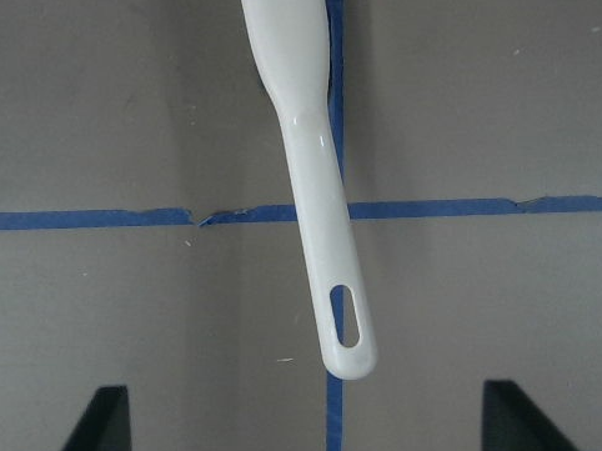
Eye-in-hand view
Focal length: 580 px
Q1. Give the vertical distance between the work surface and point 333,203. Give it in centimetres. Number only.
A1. 6.9

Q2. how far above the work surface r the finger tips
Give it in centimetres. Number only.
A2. 17.7

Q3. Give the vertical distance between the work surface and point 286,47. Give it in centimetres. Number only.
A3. 5.4

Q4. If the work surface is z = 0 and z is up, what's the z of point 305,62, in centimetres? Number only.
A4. 5.4

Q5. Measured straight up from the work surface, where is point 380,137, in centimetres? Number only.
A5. 0.0

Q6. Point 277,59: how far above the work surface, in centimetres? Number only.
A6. 5.4

